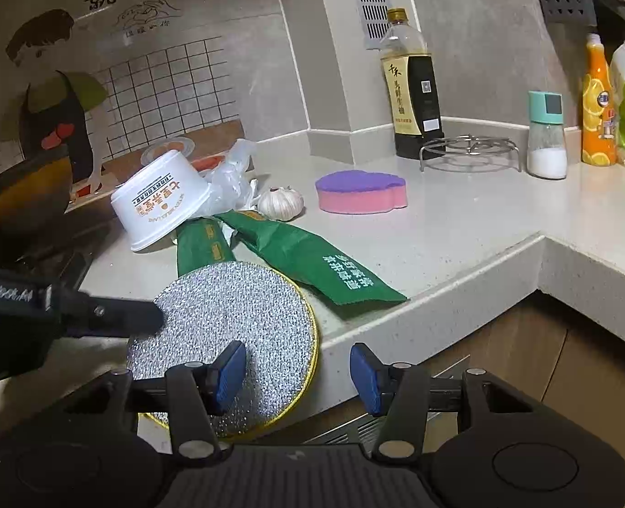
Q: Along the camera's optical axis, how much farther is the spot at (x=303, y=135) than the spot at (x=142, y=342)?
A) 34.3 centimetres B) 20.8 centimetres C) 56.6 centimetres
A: C) 56.6 centimetres
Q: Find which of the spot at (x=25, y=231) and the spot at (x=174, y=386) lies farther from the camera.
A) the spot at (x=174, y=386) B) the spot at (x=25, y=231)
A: B) the spot at (x=25, y=231)
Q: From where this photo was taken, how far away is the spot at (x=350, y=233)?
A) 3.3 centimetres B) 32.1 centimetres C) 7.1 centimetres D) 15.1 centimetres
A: B) 32.1 centimetres
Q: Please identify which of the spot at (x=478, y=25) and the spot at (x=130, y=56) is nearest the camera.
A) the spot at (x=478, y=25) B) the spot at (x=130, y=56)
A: A) the spot at (x=478, y=25)
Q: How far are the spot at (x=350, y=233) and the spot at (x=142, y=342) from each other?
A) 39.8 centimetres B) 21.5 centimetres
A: B) 21.5 centimetres
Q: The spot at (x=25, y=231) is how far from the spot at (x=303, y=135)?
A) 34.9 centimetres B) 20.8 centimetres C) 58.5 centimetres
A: C) 58.5 centimetres
